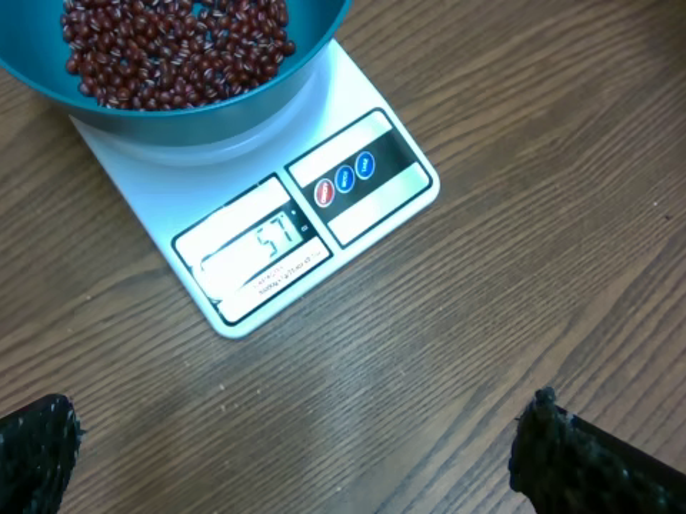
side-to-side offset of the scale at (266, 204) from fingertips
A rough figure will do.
left by 2 cm
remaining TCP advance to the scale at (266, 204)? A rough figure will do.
about 17 cm
